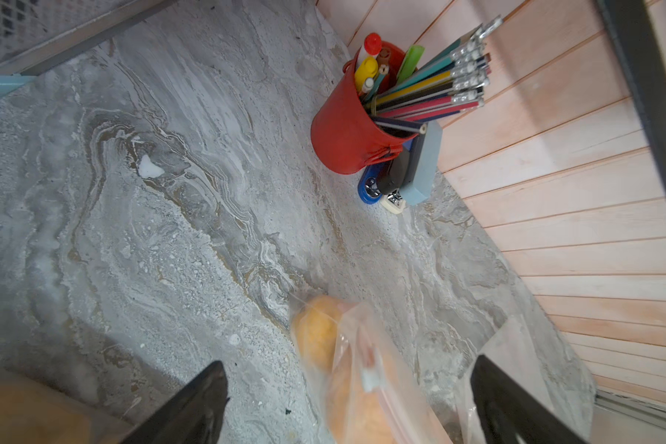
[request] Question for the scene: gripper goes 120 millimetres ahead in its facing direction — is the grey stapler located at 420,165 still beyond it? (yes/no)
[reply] Yes.
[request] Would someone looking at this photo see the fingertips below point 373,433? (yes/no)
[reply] No.
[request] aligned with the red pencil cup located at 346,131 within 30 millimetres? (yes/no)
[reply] No.
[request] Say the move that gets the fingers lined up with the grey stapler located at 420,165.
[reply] Right by 94 millimetres / up by 8 millimetres.
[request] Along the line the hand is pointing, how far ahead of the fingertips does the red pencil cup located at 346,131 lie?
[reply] 210 millimetres.
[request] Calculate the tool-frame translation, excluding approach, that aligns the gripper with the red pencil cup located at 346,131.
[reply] Left by 2 millimetres / up by 54 millimetres.
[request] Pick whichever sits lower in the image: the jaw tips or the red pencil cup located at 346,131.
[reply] The jaw tips.
